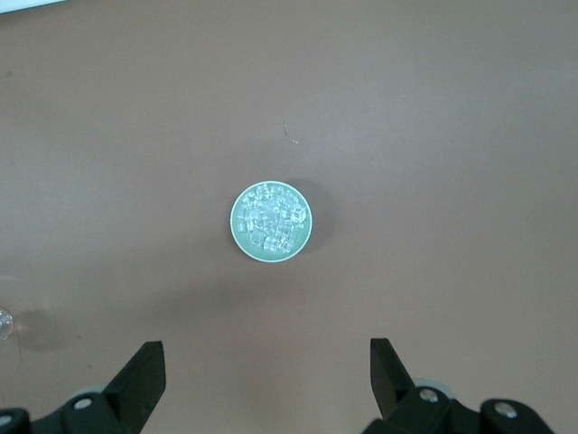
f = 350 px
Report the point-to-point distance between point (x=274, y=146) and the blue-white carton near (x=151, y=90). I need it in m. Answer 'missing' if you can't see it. missing
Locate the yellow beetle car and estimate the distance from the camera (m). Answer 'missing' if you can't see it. missing
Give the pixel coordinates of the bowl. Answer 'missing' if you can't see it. (x=272, y=221)
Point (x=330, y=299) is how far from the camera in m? 0.643
